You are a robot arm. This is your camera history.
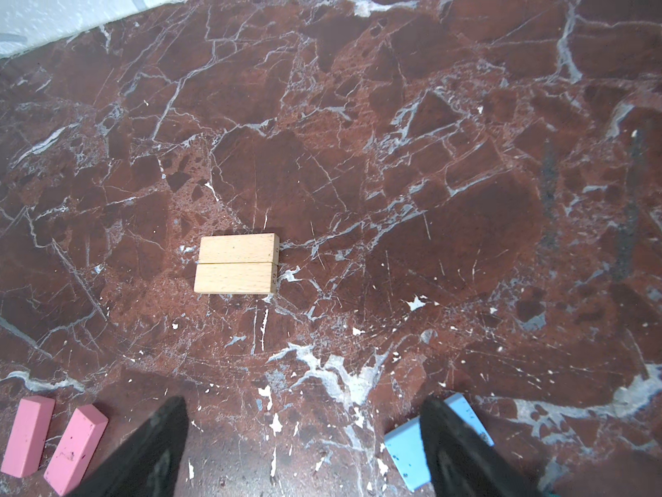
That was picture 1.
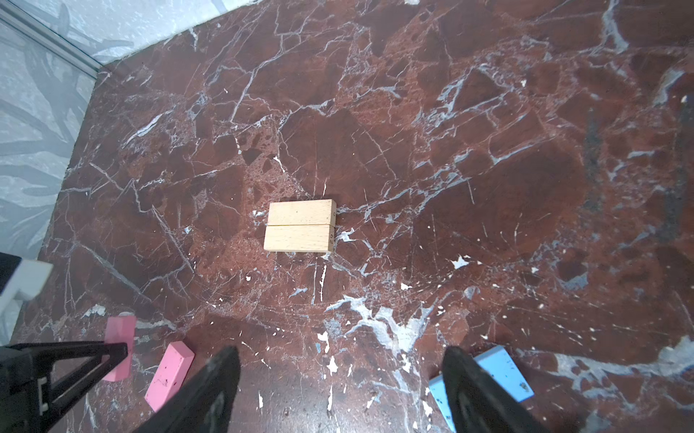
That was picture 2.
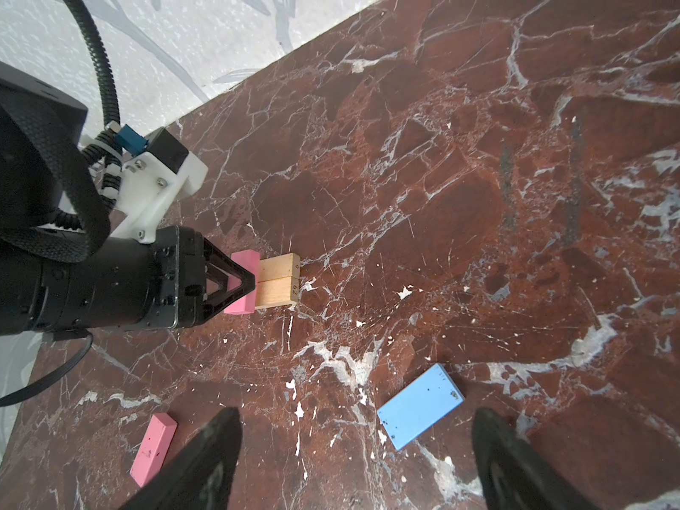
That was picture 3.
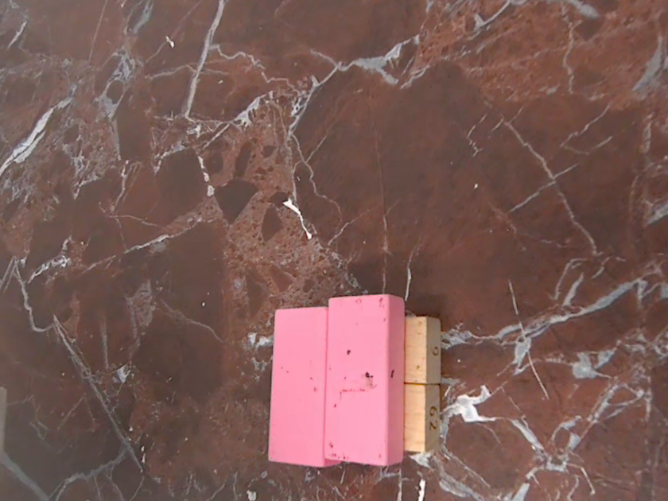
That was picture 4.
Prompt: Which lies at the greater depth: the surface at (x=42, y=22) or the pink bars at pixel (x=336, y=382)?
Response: The surface at (x=42, y=22)

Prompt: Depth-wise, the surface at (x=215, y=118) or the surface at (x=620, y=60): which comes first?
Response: The surface at (x=620, y=60)

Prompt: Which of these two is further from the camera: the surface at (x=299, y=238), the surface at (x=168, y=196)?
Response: The surface at (x=168, y=196)

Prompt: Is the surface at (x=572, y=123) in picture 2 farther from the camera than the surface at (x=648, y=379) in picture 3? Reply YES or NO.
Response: YES

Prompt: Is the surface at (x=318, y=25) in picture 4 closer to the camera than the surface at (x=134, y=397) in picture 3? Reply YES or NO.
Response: YES

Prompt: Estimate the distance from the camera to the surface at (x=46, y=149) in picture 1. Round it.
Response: 14 inches

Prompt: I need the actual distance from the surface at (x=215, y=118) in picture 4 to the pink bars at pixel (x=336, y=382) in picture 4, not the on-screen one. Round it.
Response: 7 inches

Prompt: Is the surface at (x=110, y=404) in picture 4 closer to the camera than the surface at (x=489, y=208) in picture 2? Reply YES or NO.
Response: NO

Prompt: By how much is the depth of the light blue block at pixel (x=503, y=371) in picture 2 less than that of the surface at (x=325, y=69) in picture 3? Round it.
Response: 10 inches

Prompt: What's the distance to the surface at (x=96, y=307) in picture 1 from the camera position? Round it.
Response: 11 inches

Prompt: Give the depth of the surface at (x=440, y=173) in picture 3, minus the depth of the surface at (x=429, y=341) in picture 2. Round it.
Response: 3 inches

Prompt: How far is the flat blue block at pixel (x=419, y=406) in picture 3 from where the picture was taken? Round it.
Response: 8 inches

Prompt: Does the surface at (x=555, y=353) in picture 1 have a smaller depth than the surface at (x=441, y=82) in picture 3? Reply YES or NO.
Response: YES

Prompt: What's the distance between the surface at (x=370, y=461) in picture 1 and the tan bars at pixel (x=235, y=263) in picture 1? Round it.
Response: 7 inches

